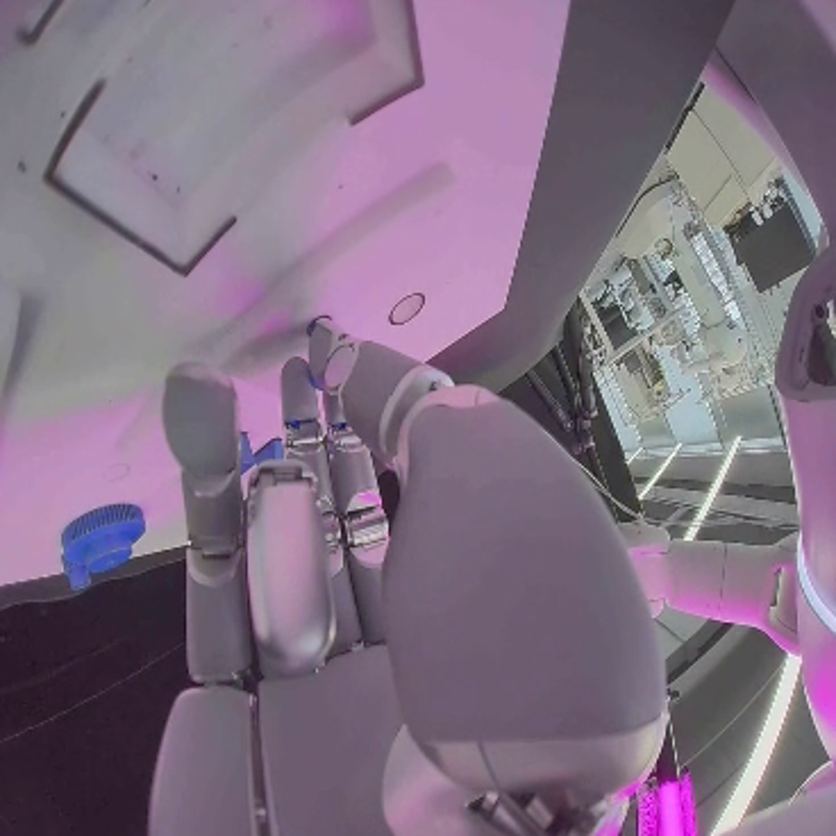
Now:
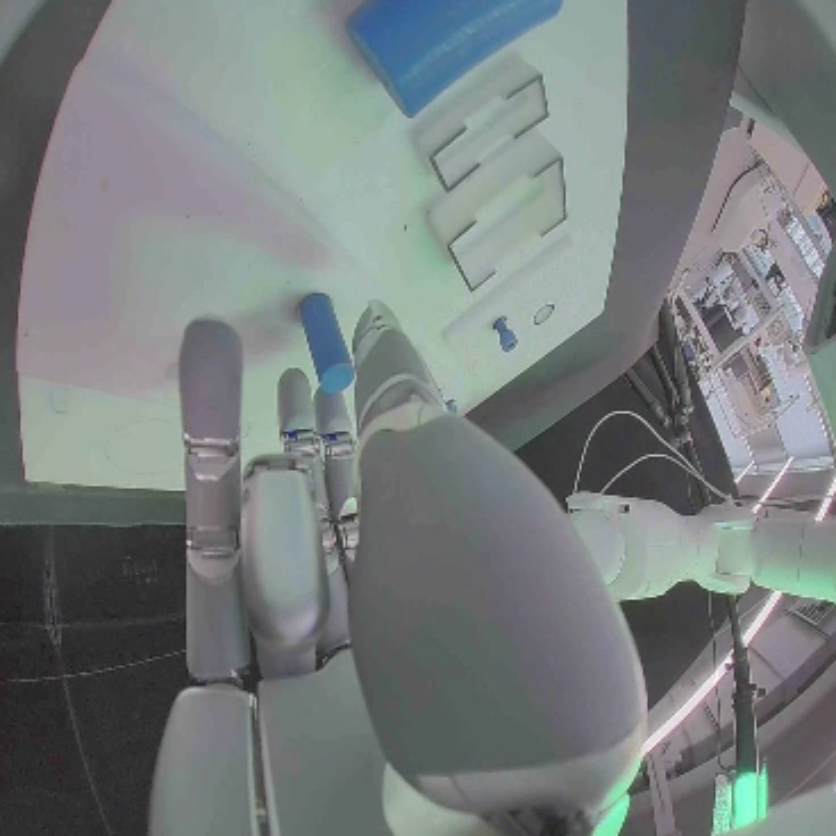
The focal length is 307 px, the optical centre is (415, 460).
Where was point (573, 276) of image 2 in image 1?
[459, 249]
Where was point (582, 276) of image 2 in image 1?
[475, 252]
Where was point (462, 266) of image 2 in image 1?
[132, 227]
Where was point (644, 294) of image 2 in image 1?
[557, 288]
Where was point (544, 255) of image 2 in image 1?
[396, 202]
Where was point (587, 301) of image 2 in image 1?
[481, 292]
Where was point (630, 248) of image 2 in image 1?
[551, 220]
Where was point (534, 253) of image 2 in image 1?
[373, 194]
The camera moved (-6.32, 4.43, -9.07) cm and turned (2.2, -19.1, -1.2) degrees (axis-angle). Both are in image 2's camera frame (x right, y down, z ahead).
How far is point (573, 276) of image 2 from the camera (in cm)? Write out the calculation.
Match in image 1: (459, 249)
Lens distortion: too large to triangulate
Estimated depth ~ 22.0 cm
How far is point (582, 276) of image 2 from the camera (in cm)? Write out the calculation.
Match in image 1: (475, 252)
Lens distortion: too large to triangulate
Estimated depth ~ 22.6 cm
